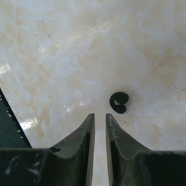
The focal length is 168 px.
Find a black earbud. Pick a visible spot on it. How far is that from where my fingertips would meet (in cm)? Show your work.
Where the fingertips would meet: pixel (100, 117), depth ≈ 14.9 cm
Black earbud: pixel (119, 102), depth ≈ 20.1 cm
Forward = object depth - fingertip depth = 20.1 - 14.9 = 5.2 cm
Right of the fingertips ≈ 2.1 cm
Down from the fingertips ≈ -1.1 cm
Distance = sqrt(forward^2 + right^2 + down^2) = sqrt(5.2^2 + 2.1^2 + (-1.1)^2) = 5.7 cm
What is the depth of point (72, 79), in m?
0.208
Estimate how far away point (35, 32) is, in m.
0.196
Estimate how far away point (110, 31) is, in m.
0.187
